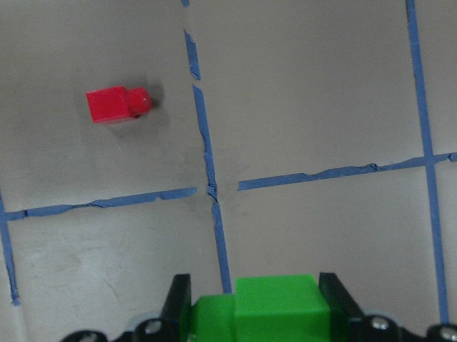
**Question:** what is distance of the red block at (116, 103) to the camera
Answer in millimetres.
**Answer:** about 324 mm

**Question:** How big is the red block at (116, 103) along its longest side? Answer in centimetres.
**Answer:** about 5.9 cm

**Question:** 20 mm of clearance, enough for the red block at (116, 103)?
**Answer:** no

